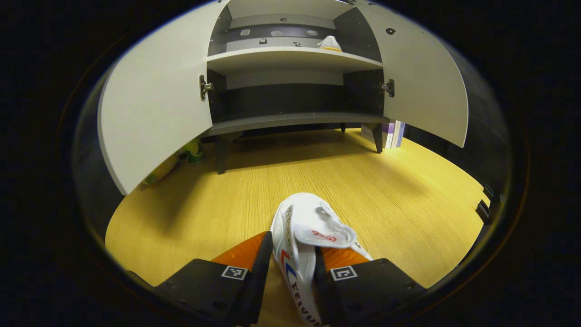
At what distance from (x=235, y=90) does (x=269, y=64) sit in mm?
186

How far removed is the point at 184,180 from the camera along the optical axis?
309 mm

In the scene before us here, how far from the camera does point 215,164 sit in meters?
0.382

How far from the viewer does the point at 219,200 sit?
248 millimetres

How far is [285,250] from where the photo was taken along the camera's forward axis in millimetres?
119

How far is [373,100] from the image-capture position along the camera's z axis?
36.7cm

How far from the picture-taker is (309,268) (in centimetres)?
8.4

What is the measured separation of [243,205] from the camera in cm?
23.8

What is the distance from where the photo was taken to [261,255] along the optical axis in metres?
0.096

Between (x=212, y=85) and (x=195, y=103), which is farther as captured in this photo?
(x=212, y=85)

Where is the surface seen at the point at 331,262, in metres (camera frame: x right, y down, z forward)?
(0.030, 0.082, 0.081)

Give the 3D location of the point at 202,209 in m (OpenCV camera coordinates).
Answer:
(-0.164, 0.095, 0.224)

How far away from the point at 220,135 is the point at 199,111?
0.094 meters

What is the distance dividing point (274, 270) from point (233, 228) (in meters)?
0.099

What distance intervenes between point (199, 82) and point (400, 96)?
453 millimetres

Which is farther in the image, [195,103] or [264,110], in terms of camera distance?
[264,110]

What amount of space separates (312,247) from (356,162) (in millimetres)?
303

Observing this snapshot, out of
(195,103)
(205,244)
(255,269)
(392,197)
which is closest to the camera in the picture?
(255,269)

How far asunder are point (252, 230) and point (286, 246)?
0.088 meters

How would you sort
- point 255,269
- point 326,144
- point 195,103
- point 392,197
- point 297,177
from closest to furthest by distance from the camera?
1. point 255,269
2. point 195,103
3. point 392,197
4. point 297,177
5. point 326,144

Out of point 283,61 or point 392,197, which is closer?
point 392,197

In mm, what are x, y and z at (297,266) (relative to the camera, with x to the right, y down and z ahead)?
(6, 96, 93)

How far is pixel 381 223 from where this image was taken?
17.9 cm
